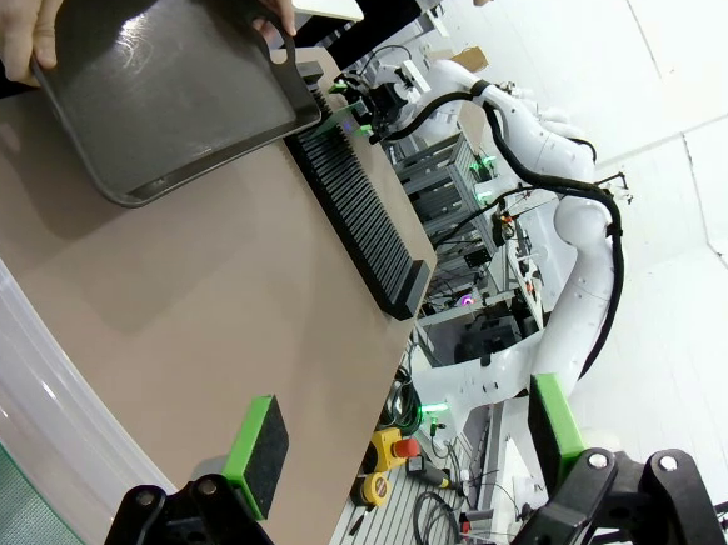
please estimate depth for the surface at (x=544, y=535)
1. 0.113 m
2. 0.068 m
2. 0.068 m
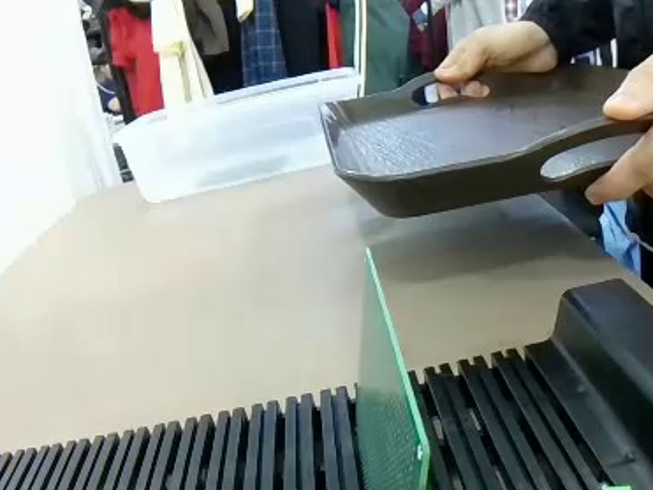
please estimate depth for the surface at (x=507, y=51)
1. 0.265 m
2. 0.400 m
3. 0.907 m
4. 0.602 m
4. 0.602 m
